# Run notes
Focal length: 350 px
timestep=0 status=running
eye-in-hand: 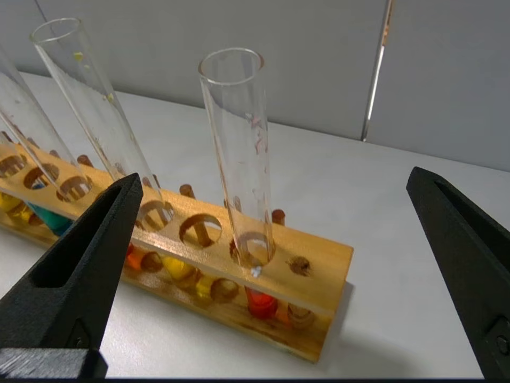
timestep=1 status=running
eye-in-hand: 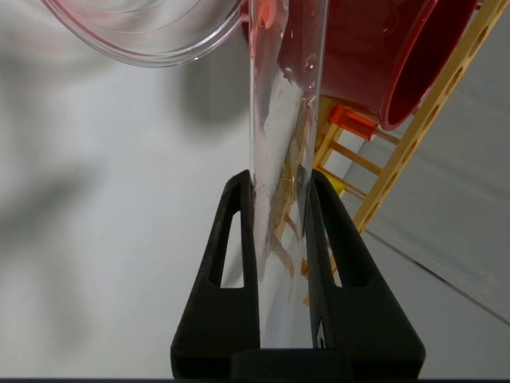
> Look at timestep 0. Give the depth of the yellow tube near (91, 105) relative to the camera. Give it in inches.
5.1 in
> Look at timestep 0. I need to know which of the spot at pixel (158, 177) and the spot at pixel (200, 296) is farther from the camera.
The spot at pixel (158, 177)
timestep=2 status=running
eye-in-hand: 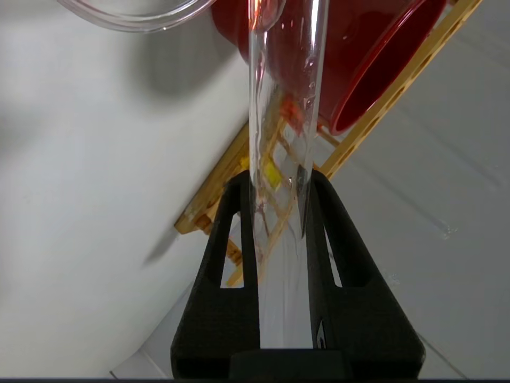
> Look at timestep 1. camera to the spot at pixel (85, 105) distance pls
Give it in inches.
5.5 in
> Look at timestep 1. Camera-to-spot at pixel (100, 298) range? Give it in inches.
8.6 in
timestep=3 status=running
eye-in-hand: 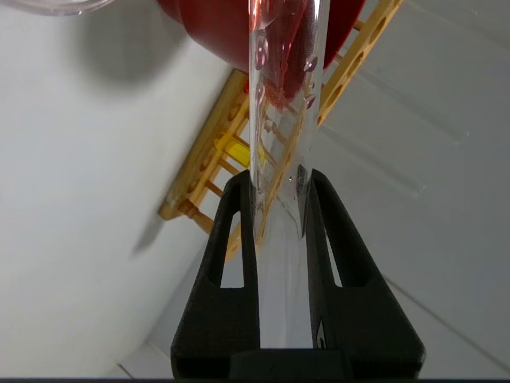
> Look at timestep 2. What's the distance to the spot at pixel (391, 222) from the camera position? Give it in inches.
18.9 in
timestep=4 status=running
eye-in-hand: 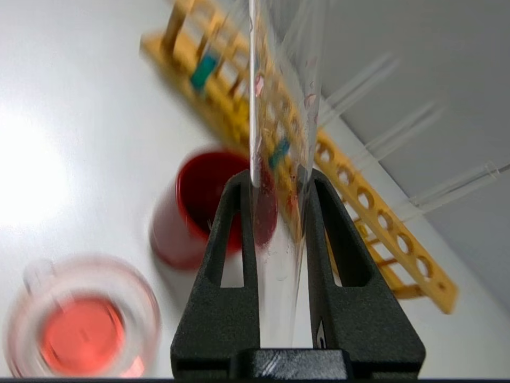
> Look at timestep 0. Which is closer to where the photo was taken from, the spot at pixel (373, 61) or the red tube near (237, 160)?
The red tube near (237, 160)
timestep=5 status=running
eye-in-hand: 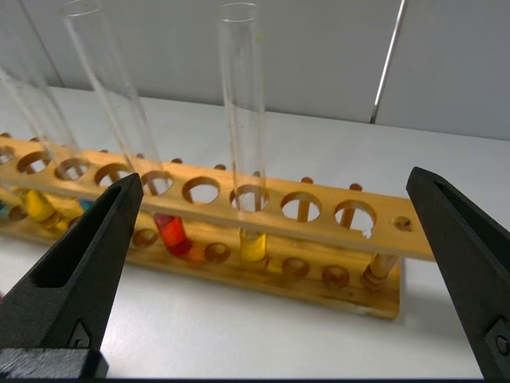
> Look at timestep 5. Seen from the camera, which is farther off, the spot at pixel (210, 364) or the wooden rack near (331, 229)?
The spot at pixel (210, 364)
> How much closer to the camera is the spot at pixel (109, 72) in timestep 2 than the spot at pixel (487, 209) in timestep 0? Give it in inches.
4.9 in
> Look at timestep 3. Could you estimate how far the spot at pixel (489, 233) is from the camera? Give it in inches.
17.5 in
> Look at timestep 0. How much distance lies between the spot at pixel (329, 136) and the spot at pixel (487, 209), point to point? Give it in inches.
6.0 in
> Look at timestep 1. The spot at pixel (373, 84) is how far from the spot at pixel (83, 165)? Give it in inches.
5.1 in
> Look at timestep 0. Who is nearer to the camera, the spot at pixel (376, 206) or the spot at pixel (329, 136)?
The spot at pixel (376, 206)
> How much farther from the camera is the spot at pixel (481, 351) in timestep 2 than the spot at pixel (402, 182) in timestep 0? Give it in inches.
5.5 in
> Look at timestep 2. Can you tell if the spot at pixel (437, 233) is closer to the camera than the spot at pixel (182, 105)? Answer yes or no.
No
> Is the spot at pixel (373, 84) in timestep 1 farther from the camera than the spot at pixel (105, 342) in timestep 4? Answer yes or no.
No
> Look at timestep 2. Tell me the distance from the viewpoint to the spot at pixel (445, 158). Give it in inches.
17.9 in
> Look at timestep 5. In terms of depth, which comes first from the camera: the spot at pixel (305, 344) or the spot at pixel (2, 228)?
The spot at pixel (305, 344)
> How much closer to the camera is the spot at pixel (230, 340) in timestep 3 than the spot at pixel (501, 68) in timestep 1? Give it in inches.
12.0 in
